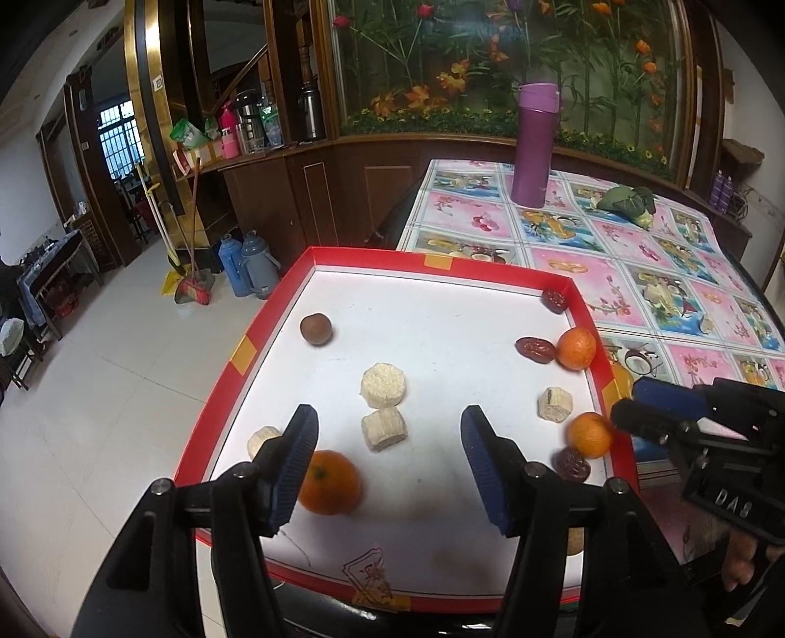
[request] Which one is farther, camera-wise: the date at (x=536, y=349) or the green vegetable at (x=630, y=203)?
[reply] The green vegetable.
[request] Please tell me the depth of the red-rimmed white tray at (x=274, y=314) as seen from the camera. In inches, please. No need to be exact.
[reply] 9in.
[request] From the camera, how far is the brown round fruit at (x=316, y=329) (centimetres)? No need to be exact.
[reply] 22cm.
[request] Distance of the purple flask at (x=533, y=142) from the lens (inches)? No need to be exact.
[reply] 15in.
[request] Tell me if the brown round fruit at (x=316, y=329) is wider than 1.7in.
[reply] No.
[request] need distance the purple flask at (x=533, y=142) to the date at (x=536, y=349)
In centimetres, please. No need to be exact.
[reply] 37cm.
